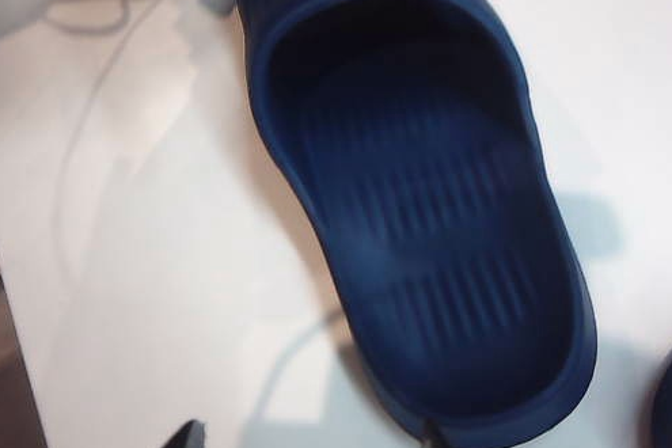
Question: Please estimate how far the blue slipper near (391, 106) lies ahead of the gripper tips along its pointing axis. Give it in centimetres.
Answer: 17.7 cm.

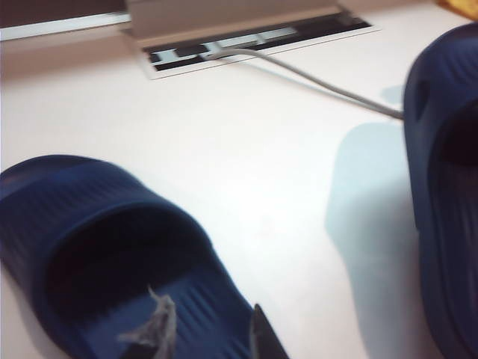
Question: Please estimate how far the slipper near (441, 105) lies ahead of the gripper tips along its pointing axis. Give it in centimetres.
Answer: 14.1 cm.

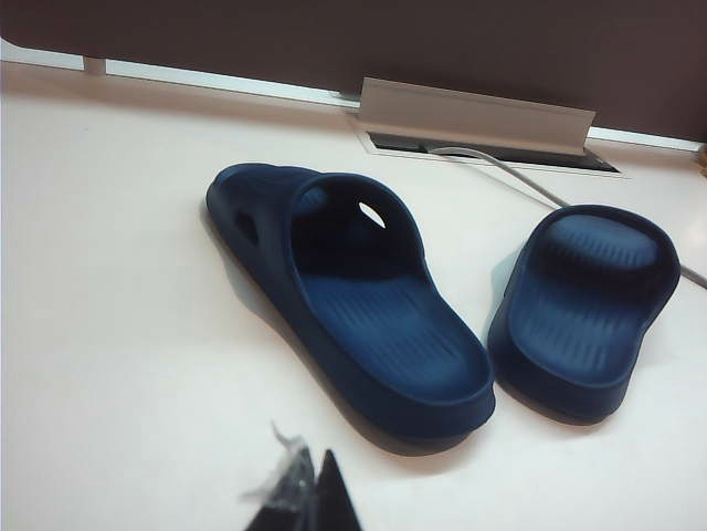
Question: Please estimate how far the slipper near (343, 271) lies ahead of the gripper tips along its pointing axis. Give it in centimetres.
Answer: 23.0 cm.

